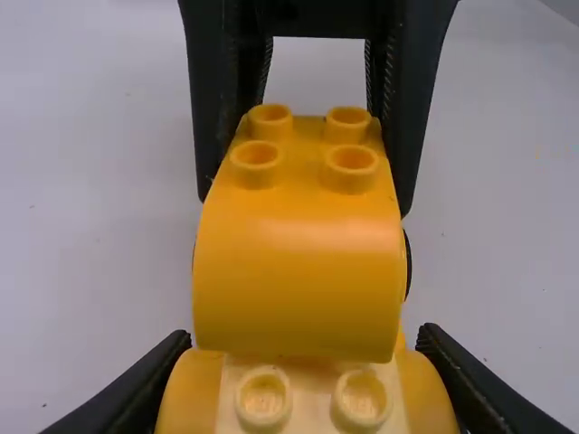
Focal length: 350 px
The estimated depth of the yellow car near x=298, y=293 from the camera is 5.7 centimetres.
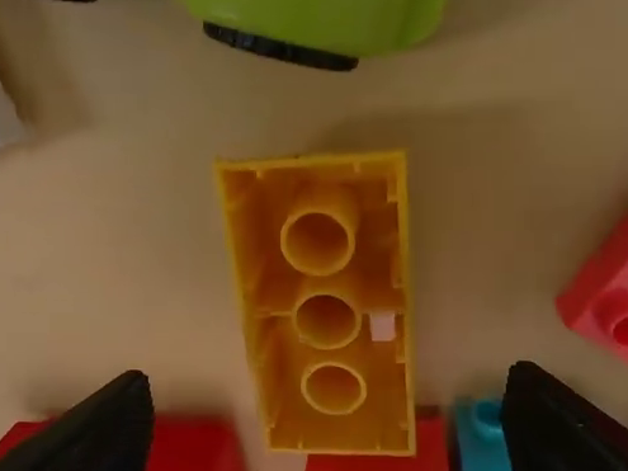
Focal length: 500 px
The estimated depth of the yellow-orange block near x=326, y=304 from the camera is 10.1 centimetres.
